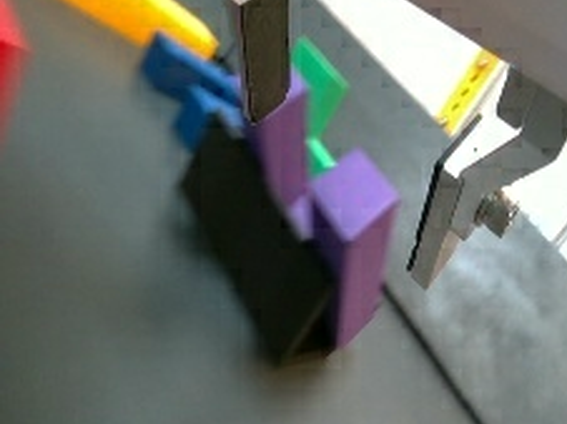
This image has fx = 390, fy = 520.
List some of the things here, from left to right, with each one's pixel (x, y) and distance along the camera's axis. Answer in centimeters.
1. blue block: [171, 68]; 33.5 cm
2. blue block: [199, 104]; 30.0 cm
3. purple block: [277, 139]; 21.3 cm
4. black block: [282, 282]; 20.9 cm
5. green block: [319, 159]; 40.1 cm
6. green block: [327, 89]; 40.3 cm
7. purple block: [355, 206]; 17.4 cm
8. yellow block: [475, 79]; 56.7 cm

